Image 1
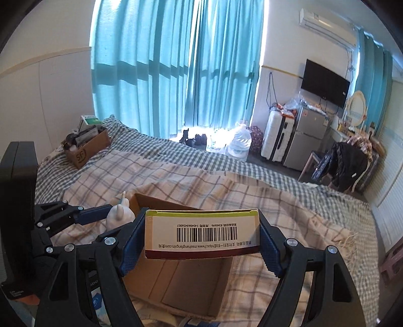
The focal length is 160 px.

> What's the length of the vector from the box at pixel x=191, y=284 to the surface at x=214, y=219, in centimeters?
roughly 25.2 centimetres
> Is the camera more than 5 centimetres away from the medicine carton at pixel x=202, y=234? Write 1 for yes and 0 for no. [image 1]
1
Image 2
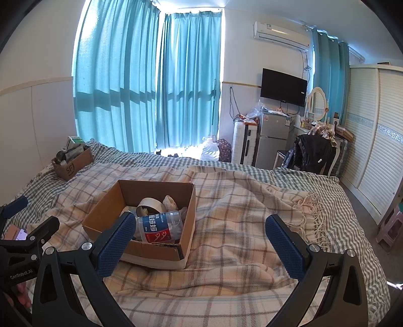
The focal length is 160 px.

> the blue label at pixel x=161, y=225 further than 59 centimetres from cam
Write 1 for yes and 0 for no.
0
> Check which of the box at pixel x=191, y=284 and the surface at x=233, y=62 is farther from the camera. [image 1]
the surface at x=233, y=62
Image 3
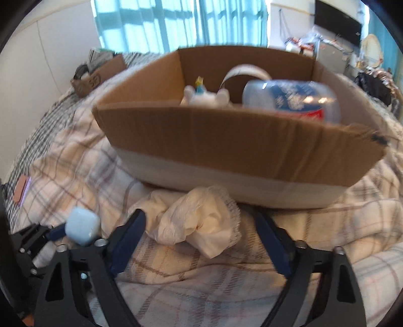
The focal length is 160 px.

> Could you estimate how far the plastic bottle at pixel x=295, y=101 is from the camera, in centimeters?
roughly 9.6 centimetres
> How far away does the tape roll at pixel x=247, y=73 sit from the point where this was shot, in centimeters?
roughly 15.1 centimetres
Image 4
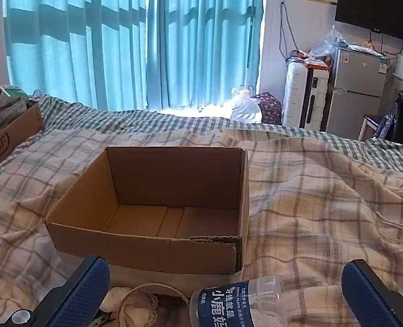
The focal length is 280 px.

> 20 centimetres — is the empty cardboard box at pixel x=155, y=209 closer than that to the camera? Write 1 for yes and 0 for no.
0
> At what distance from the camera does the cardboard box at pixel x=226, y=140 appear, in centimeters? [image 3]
roughly 7.8 centimetres
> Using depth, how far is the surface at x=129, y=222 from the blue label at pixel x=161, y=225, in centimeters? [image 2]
roughly 19.9 centimetres
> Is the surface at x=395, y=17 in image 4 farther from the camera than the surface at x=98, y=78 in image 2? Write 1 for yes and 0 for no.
1
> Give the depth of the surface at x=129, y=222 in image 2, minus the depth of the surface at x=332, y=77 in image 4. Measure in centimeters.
-167.0 centimetres
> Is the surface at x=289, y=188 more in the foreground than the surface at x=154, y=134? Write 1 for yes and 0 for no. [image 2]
1
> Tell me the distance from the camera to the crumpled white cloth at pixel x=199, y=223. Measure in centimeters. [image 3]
roughly 10.1 centimetres
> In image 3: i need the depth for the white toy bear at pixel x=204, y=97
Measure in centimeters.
roughly 15.2 centimetres
